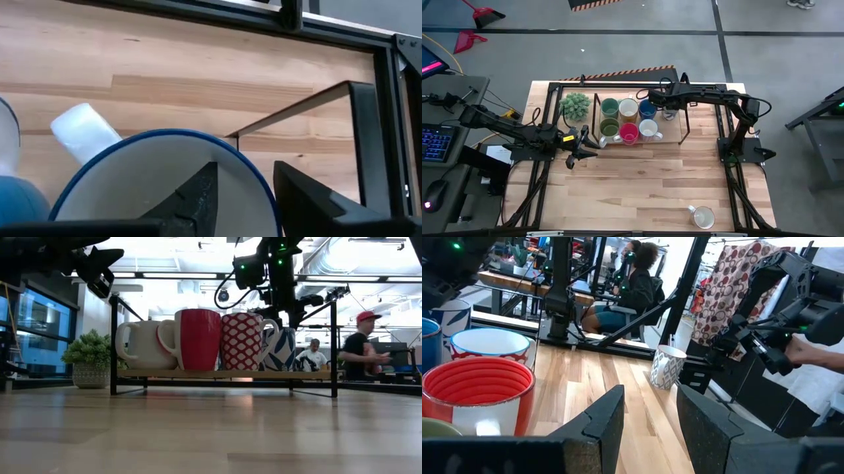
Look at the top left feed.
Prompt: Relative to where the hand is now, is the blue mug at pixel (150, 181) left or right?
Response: Left

